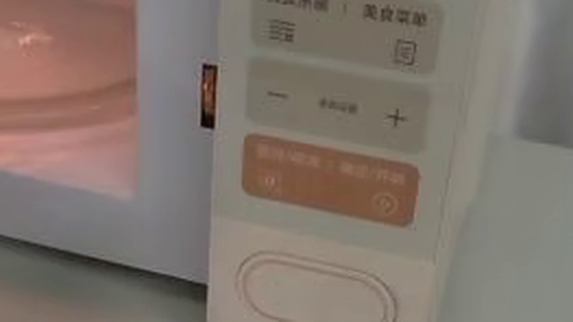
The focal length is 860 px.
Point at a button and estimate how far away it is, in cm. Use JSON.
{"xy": [293, 290], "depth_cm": 30.5}
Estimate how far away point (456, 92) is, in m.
0.261
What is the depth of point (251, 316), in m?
0.314
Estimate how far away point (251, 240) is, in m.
0.300
